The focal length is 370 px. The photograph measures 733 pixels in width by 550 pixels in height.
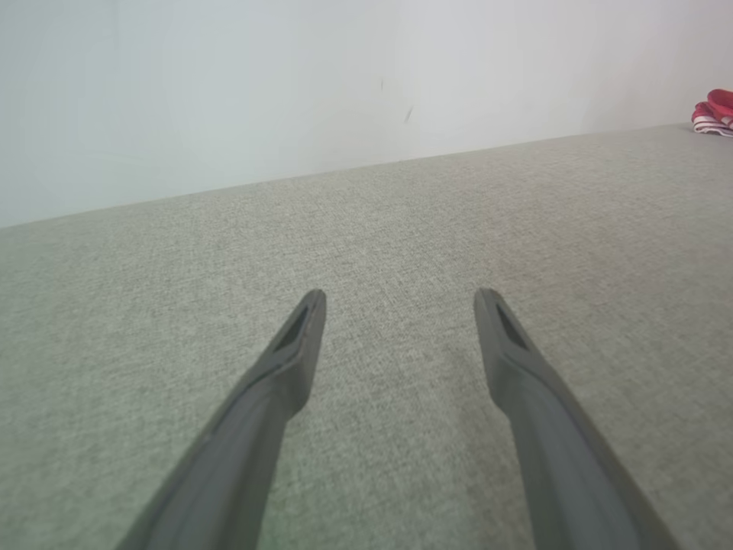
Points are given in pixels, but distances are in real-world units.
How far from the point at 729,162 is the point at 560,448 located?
345 mm

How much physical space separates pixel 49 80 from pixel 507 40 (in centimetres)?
48.4

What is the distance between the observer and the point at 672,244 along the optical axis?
16.4 centimetres

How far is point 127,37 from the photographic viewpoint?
34.2 centimetres

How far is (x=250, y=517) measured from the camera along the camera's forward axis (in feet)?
0.21

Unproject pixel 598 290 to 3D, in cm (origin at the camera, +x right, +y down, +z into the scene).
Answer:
(9.2, 0.6, 13.8)

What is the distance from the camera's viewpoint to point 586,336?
4.73 inches

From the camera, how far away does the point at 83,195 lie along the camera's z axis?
0.39 m

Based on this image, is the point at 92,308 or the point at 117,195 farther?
the point at 117,195

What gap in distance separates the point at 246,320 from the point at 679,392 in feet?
0.47

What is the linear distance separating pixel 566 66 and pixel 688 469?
1.851ft

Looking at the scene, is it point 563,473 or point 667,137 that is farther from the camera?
point 667,137

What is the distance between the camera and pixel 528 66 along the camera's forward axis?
0.47 metres

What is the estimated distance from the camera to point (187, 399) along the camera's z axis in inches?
4.38

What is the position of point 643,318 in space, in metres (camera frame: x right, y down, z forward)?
(0.102, 0.016, 0.126)

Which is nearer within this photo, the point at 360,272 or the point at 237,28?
the point at 360,272

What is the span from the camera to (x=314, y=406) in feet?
0.35
